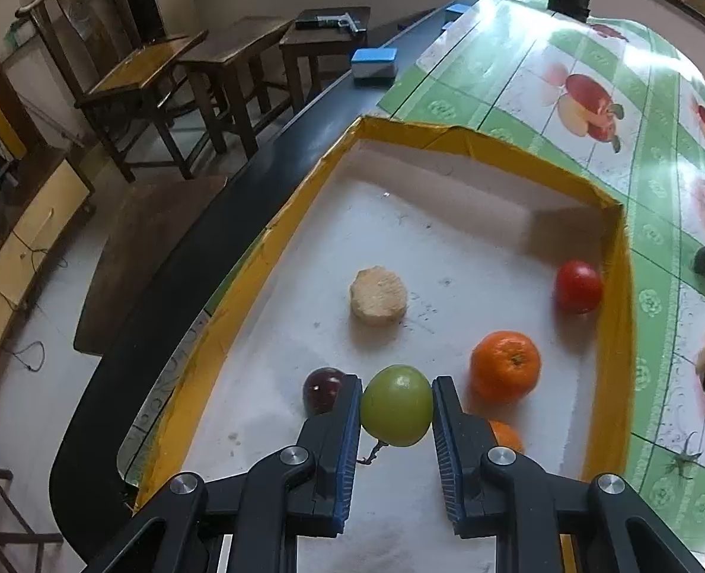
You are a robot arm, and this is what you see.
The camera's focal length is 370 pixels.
Operator: Could you estimate how far the point at (267, 8) is from the camera, in centimeters? Write numbers in words.
Robot: One hundred twenty-three centimetres
Operator: Nearer to camera: the pale chunk at (378, 293), or the green grape at (397, 404)?
Robot: The green grape
Operator: How much distance separates the camera from the point at (204, 310), in centimeters? Write numbers in words.
Robot: Eighteen centimetres
Operator: How far off is the red tomato at (577, 286) from whoever took this picture, in centimeters? Write numbers in words.
Robot: Eighteen centimetres
Operator: Depth-wise, how much farther is the point at (515, 40) than the dark plum at (324, 388), in centimeters? Write numbers in words.
Robot: Thirteen centimetres
Operator: depth from camera for the point at (165, 417)
Answer in centimeters. Write numbers in words.
Robot: Thirteen centimetres
Operator: What's the range from the camera to the point at (302, 466), in centimeters? Write numbers in words.
Robot: Eight centimetres
